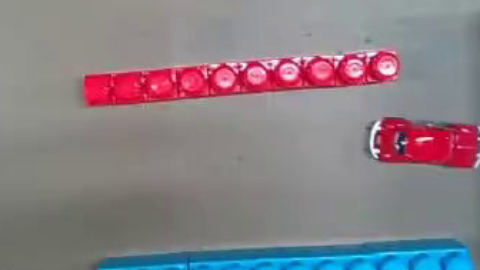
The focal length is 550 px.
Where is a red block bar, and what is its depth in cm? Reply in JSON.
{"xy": [252, 76], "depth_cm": 54.3}
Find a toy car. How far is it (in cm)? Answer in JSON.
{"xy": [399, 140], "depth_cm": 56.8}
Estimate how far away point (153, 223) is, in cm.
60.0
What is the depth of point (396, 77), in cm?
58.1
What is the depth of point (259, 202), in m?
0.595
